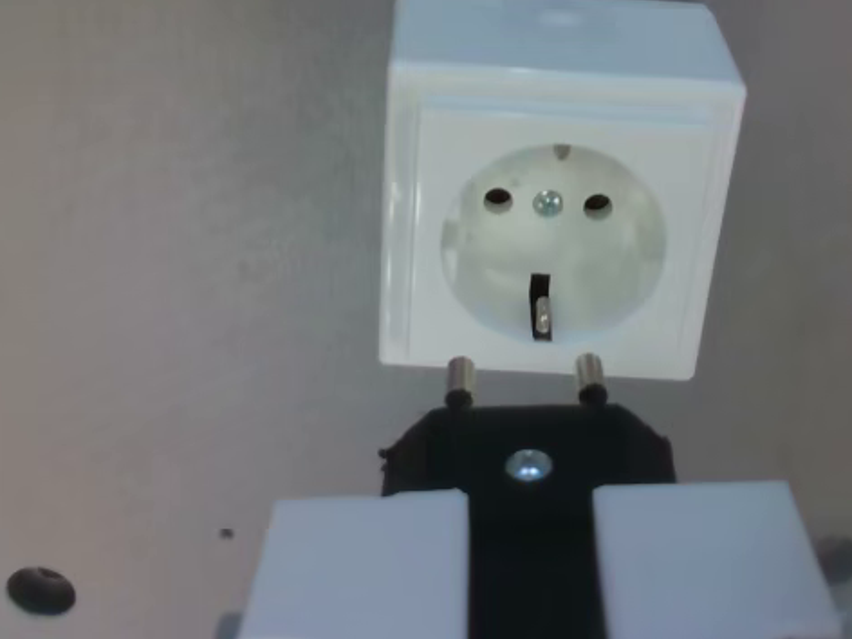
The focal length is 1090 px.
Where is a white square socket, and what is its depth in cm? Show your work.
Location: (562, 139)
Edges: (385, 172), (724, 195)
Size in the image = √((724 - 385)² + (195 - 172)²) = 340 px
True size ≈ 5.8 cm
Depth = focal length × true size / size in the image = 1090 × 5.8 / 340 = 18.6 cm
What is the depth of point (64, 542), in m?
0.29
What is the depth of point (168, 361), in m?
0.26
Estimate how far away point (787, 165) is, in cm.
24.0
